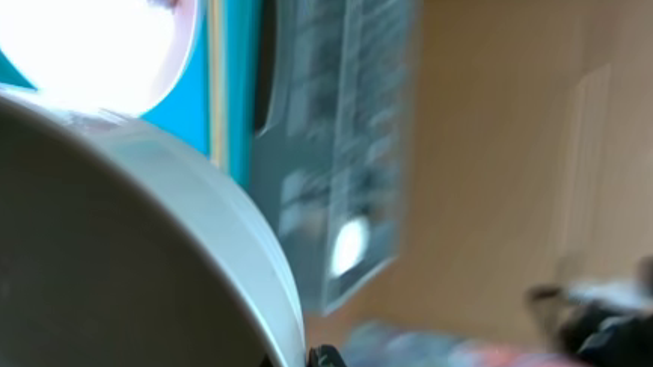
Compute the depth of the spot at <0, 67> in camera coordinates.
Approx. 21.7 cm.
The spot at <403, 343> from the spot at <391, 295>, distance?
Approx. 10.9 cm.
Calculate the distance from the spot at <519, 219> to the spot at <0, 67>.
Approx. 98.3 cm.
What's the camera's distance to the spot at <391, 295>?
Approx. 110.3 cm.
